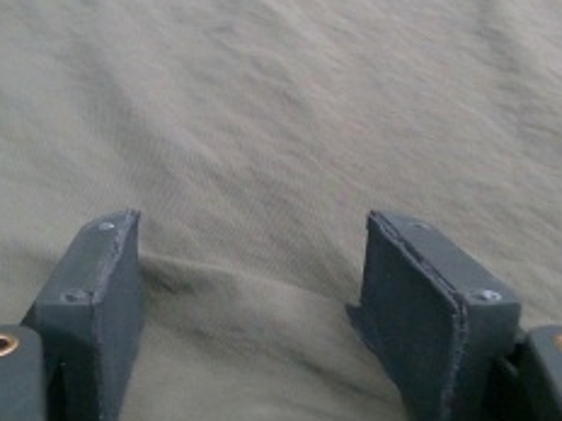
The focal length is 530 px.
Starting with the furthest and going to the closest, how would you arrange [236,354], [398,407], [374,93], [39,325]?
[374,93], [236,354], [398,407], [39,325]

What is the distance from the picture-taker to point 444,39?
16.7 cm

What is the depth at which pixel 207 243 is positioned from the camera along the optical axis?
0.121 m

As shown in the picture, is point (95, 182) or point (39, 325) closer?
point (39, 325)

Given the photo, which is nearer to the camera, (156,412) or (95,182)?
(156,412)

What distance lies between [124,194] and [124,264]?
48 mm

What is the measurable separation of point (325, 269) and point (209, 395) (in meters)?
0.036

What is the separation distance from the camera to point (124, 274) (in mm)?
82

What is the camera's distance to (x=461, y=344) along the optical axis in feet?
0.241

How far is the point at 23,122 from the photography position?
13.5 cm

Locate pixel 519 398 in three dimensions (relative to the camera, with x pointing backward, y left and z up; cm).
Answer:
(-7.0, -3.0, -2.4)

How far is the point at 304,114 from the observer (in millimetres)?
146

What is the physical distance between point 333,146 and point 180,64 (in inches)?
2.00

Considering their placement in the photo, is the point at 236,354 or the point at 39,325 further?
the point at 236,354

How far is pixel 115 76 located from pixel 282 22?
54 millimetres

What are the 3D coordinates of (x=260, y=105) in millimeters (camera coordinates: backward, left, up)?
(-146, 6, 29)

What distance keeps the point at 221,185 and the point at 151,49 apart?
0.175 feet

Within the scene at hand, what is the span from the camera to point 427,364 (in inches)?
3.12

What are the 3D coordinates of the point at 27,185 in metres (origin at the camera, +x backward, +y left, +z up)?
(-0.125, 0.064, 0.006)

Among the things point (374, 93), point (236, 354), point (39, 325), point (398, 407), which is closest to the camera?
point (39, 325)

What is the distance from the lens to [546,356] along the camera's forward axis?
0.068m

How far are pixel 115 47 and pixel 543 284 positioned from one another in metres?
0.129

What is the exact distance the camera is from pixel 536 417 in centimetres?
6.7
